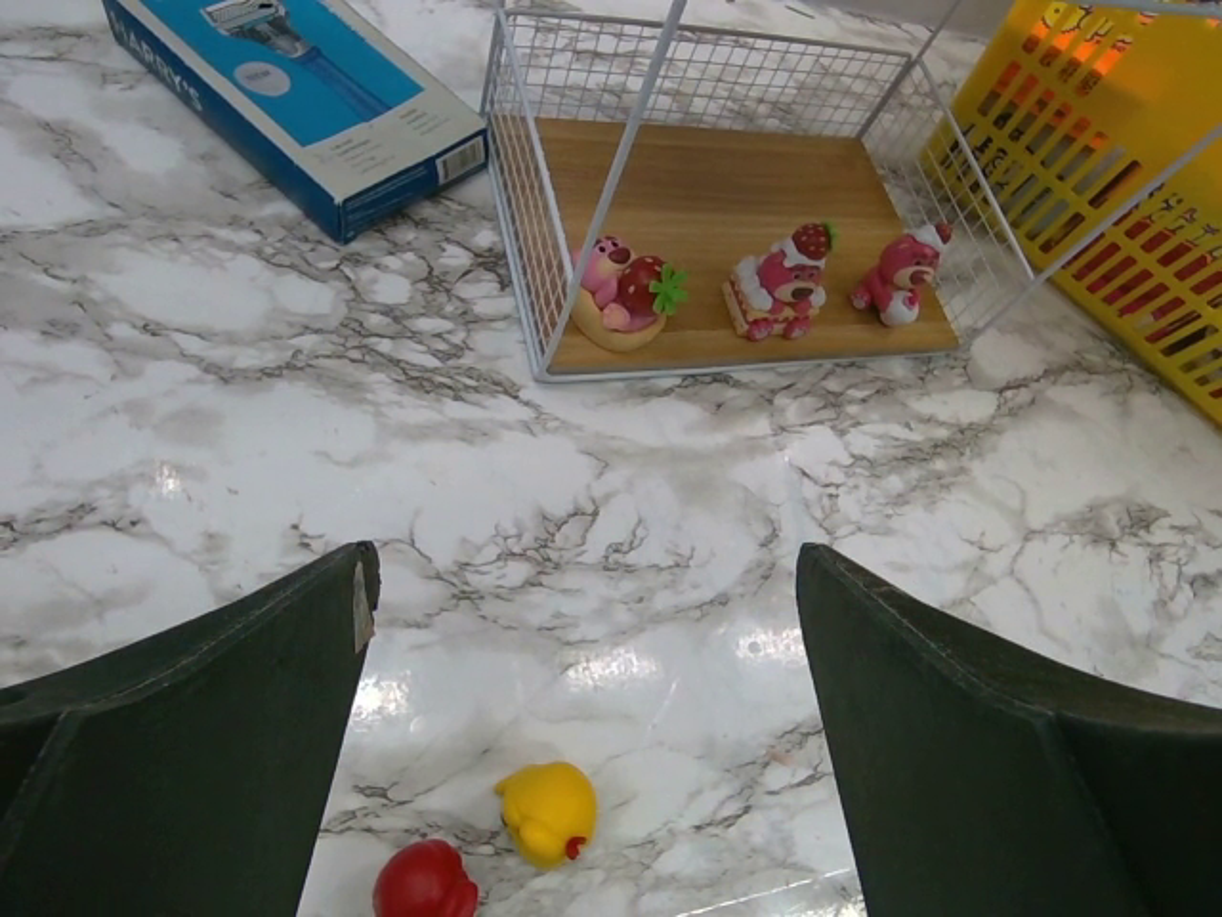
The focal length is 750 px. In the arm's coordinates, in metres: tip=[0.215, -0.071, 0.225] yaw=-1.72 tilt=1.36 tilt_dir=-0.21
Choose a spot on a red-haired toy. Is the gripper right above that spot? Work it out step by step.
Red-haired toy: pixel (424, 885)
Going straight down, the gripper lands at: (471, 722)
Offset right in the image ≈ -0.016 m
Offset up in the image ≈ -0.062 m
Image right, in the arm's axes = (cos(yaw), sin(yaw)) = (cos(-1.72), sin(-1.72)) = (-0.149, -0.989)
Image up, in the arm's axes = (-sin(yaw), cos(yaw)) = (0.989, -0.149)
Move = offset right * image right + offset up * image up = -0.016 * (-0.149, -0.989) + (-0.062) * (0.989, -0.149) = (-0.059, 0.025) m
New position = tip + move = (0.215, -0.071) + (-0.059, 0.025) = (0.156, -0.046) m
Length of the move = sqrt((-0.059)^2 + 0.025^2) = 0.064 m
Lined up (within 0.02 m)? 0.064 >= 0.02, so no
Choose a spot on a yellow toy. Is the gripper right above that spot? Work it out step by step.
Yellow toy: pixel (545, 812)
Going straight down, the gripper lands at: (471, 722)
Offset right in the image ≈ 0.025 m
Offset up in the image ≈ -0.039 m
Image right, in the arm's axes = (cos(yaw), sin(yaw)) = (cos(-1.72), sin(-1.72)) = (-0.149, -0.989)
Image up, in the arm's axes = (-sin(yaw), cos(yaw)) = (0.989, -0.149)
Move = offset right * image right + offset up * image up = 0.025 * (-0.149, -0.989) + (-0.039) * (0.989, -0.149) = (-0.042, -0.019) m
New position = tip + move = (0.215, -0.071) + (-0.042, -0.019) = (0.173, -0.090) m
Length of the move = sqrt((-0.042)^2 + (-0.019)^2) = 0.046 m
Lined up (within 0.02 m)? 0.046 >= 0.02, so no
